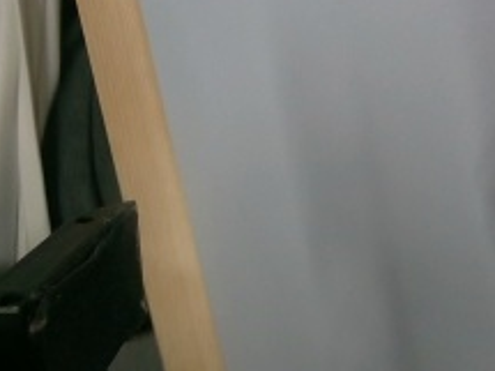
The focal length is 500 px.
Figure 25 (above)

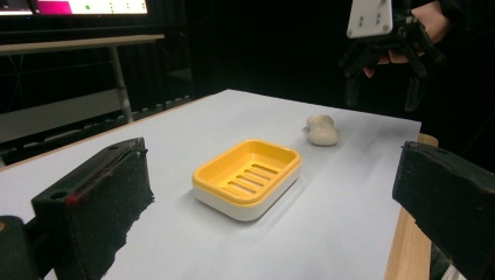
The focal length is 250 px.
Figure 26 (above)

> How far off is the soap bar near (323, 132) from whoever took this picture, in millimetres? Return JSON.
{"answer_mm": 422}
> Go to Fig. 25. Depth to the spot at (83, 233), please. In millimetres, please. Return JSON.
{"answer_mm": 76}
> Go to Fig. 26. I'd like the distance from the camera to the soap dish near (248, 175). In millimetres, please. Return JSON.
{"answer_mm": 341}
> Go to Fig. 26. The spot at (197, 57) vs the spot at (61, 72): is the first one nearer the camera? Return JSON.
{"answer": true}
